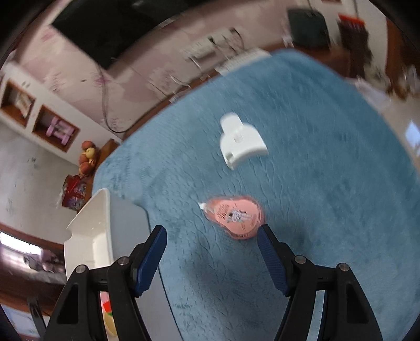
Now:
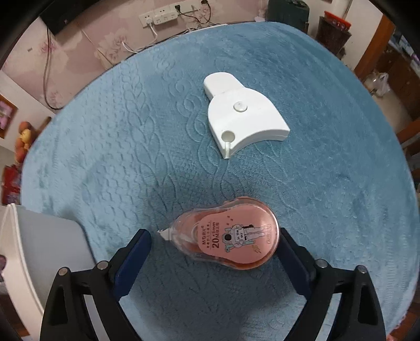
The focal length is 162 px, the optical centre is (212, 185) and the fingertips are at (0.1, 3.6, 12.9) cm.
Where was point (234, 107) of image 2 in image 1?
[234, 139]
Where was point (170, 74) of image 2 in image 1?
[203, 116]
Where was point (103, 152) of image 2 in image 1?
[164, 167]
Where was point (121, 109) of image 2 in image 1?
[175, 140]
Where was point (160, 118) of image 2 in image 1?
[197, 147]
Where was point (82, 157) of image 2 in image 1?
[149, 170]
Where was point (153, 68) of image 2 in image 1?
[193, 111]
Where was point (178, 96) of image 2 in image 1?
[208, 132]
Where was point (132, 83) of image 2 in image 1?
[180, 123]
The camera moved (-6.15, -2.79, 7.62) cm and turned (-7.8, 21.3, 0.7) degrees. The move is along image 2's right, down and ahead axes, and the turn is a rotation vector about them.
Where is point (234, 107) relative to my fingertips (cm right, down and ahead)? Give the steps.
Same point in image 1: (234, 139)
Lens distortion: small
Without the rotation = (234, 139) rotated by (7.8, -21.3, -0.7) degrees = (172, 113)
Parallax in x = 172 - 234 = -62 px
Pixels from centre = 172 - 212 = -40 px
Depth = (focal length * move right - pixels from centre * move ahead) / parallax = (162 * (-6.15) - (-40) * 7.62) / (-62) = (-996.3 - (-304.8)) / (-62) = -691.5 / (-62) = 11.2 cm
Right of the camera ≈ 1.6 cm
Down from the camera ≈ -6.0 cm
From the fingertips = (right, down, depth) - fingertips = (1.6, -6.0, 11.2) - (0.1, 3.6, 12.9) = (1.5, -9.6, -1.7) cm
Between the fingers? no
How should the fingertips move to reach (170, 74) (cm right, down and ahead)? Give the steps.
Same point in image 1: (203, 116)
Lens distortion: too large to triangulate
Depth by eye ≈ 14.8 cm
Right of the camera ≈ -4.8 cm
Down from the camera ≈ -12.6 cm
From the fingertips = (right, down, depth) - fingertips = (-4.8, -12.6, 14.8) - (0.1, 3.6, 12.9) = (-4.9, -16.2, 1.9) cm
Between the fingers? no
